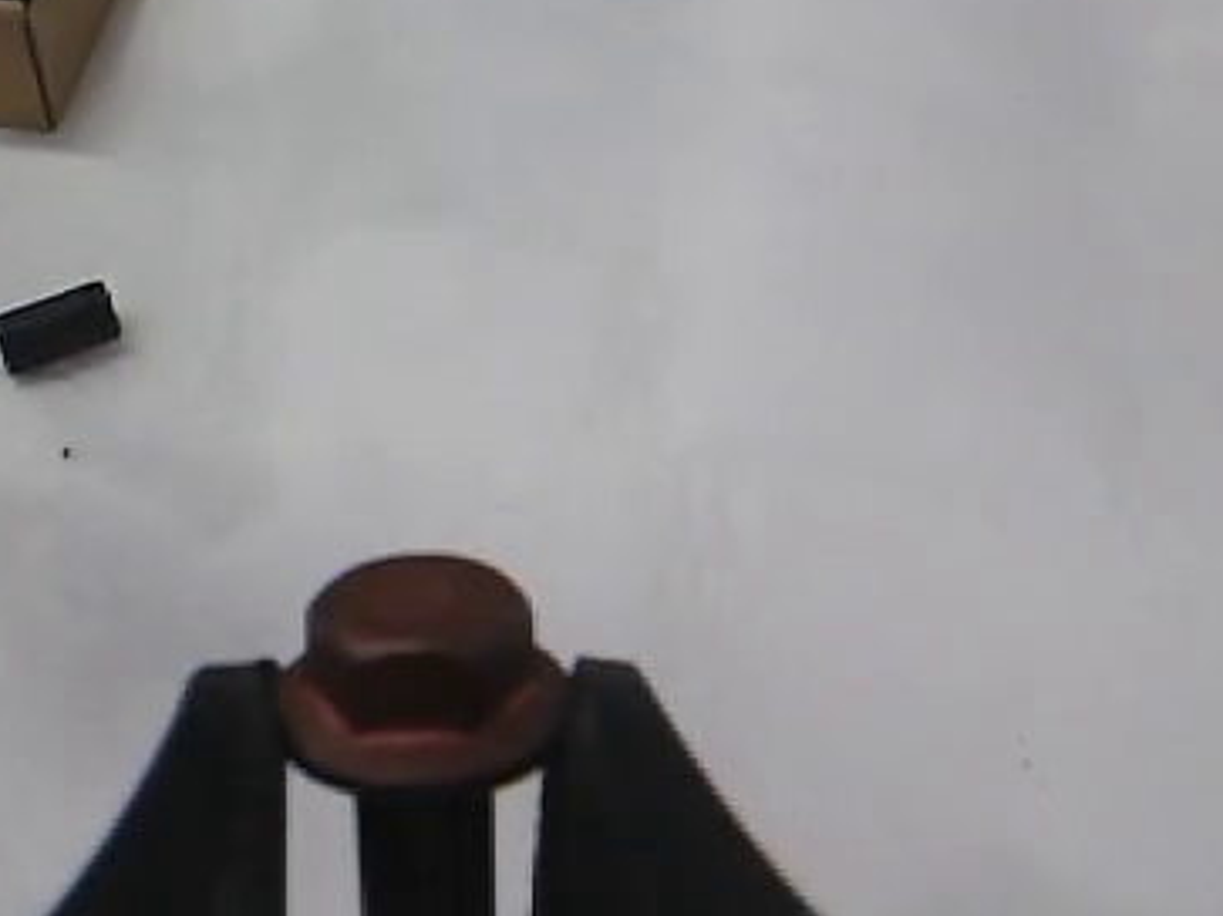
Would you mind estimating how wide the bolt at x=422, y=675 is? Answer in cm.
1.8cm
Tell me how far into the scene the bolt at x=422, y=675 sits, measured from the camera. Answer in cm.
10.4cm
